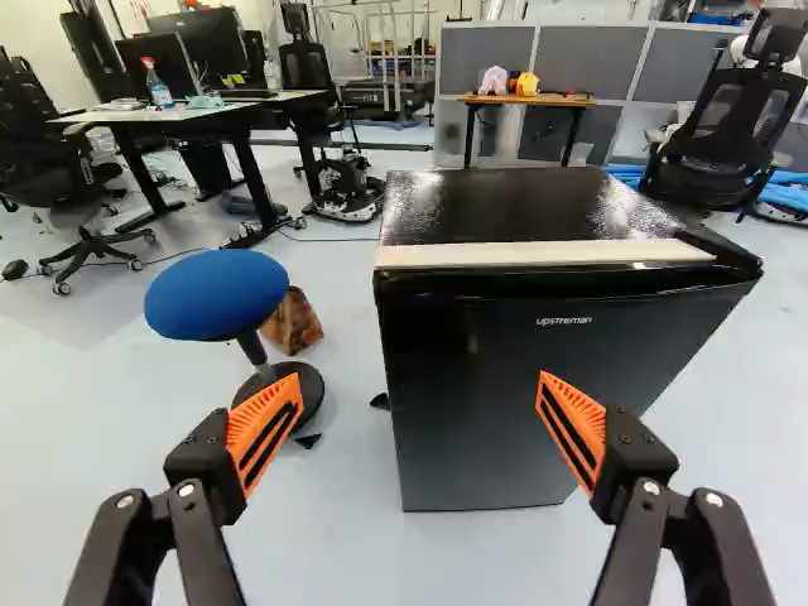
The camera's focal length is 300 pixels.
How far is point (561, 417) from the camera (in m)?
0.150
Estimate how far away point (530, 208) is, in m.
0.476
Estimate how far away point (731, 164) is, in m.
1.435
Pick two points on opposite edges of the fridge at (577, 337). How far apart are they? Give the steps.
Physical size ≈ 44.9 cm
Edge pixels: (381, 342), (712, 334)
Apparent size = √((712 - 381)² + (342 - 334)²) = 331 px
